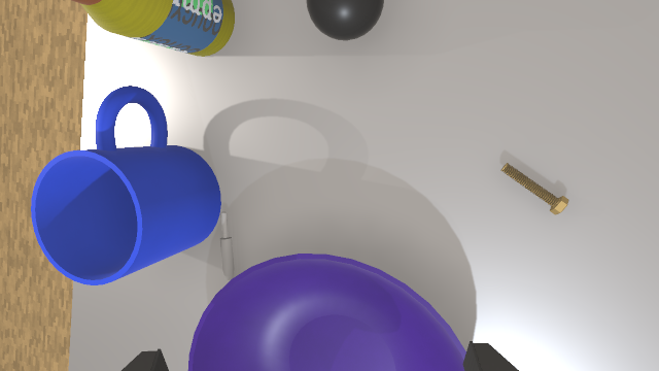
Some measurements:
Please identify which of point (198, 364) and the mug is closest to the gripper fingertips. point (198, 364)
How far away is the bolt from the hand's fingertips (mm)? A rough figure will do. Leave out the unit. 192
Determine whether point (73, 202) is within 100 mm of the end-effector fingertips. No.
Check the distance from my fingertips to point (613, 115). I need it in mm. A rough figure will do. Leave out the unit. 220
